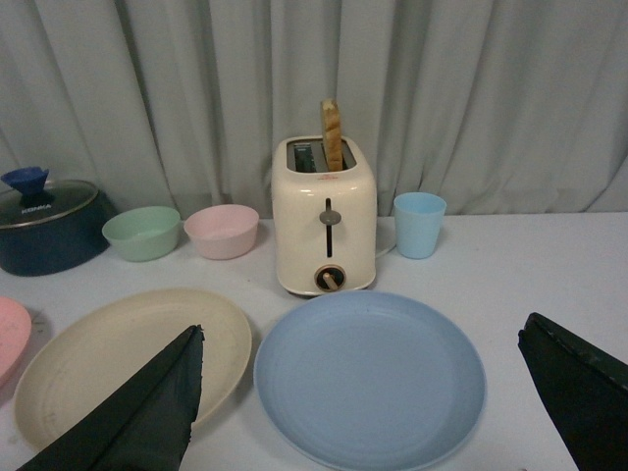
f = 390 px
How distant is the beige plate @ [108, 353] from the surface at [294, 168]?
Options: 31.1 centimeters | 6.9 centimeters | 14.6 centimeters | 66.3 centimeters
31.1 centimeters

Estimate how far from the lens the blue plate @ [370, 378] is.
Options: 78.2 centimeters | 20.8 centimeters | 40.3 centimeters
40.3 centimeters

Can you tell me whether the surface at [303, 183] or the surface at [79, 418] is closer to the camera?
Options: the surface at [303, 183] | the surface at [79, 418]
the surface at [79, 418]

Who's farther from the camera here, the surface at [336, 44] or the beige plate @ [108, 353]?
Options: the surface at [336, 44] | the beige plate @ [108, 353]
the surface at [336, 44]

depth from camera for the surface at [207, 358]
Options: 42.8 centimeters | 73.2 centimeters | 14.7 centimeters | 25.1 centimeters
42.8 centimeters

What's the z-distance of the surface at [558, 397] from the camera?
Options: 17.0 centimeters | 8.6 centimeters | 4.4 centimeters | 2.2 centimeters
8.6 centimeters

